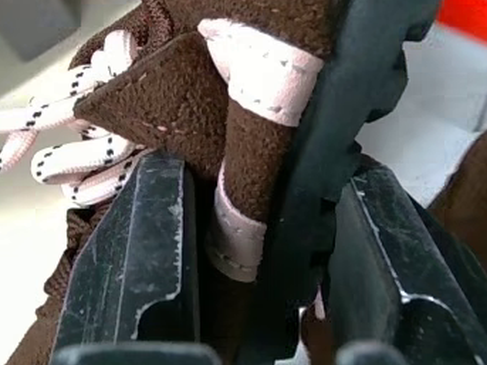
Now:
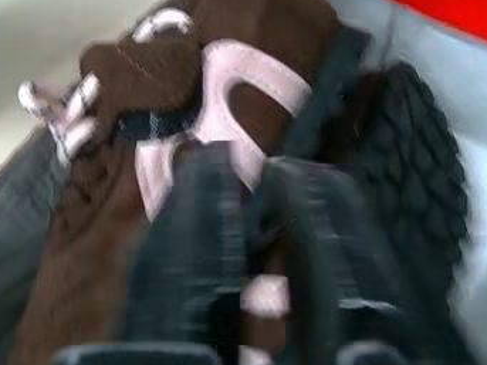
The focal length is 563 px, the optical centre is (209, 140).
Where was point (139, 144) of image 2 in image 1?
hidden
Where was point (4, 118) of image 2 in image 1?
hidden
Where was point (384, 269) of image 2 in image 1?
on the gripper
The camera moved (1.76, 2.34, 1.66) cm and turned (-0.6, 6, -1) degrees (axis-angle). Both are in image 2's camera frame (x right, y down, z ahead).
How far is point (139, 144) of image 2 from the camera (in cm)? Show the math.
In image 1: hidden, so can't triangulate
Estimated depth ≈ 17.0 cm
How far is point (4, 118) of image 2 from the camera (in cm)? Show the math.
In image 1: hidden, so can't triangulate
Estimated depth ≈ 28.9 cm
